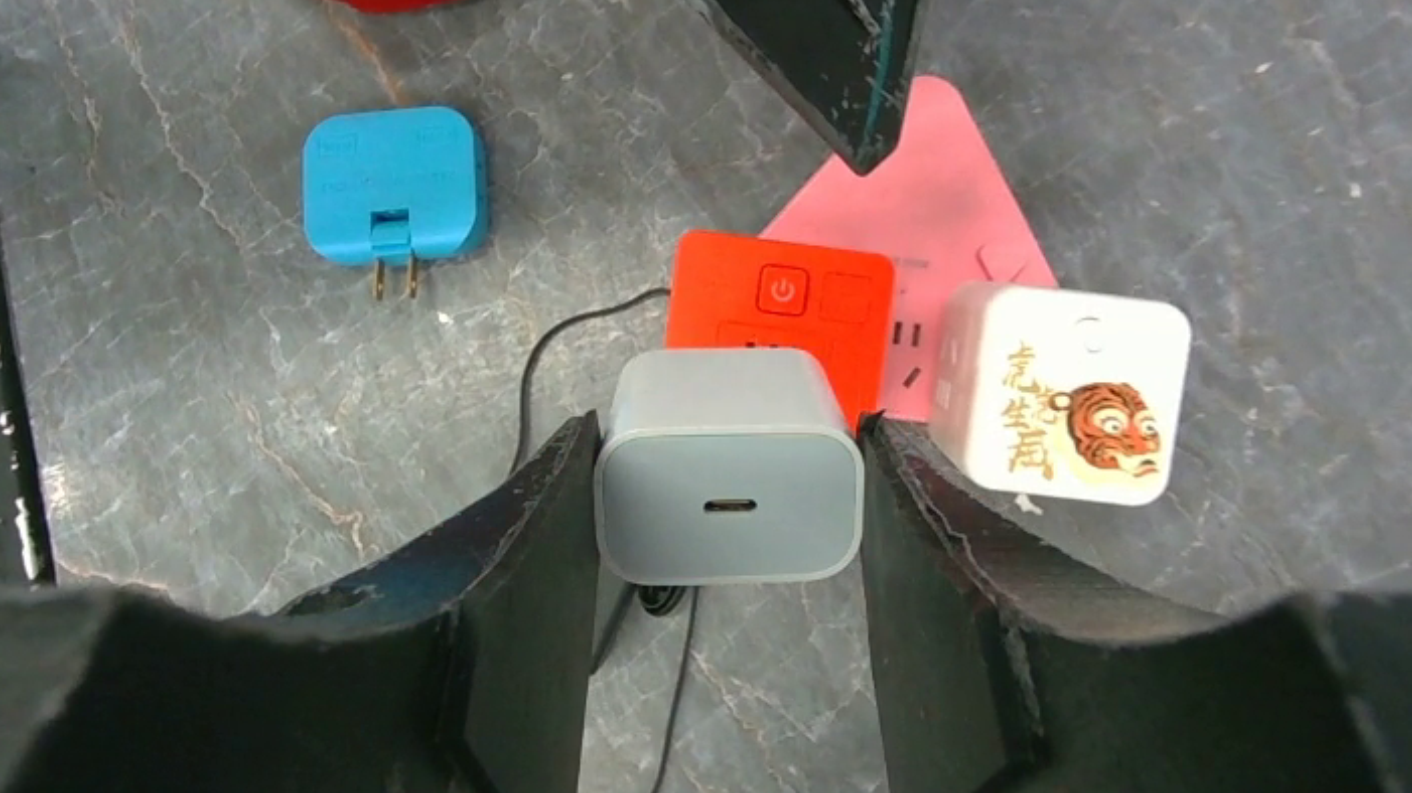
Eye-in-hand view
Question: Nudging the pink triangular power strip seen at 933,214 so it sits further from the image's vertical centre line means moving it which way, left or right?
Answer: right

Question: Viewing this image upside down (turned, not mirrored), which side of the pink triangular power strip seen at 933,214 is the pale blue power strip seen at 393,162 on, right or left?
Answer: right

